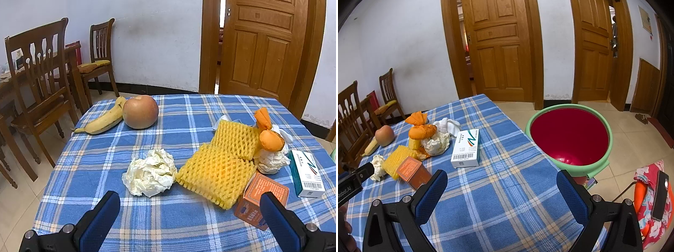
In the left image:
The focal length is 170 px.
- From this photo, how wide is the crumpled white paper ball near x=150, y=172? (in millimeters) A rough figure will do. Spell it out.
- Forty-seven millimetres.
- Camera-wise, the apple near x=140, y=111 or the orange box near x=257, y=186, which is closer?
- The orange box.
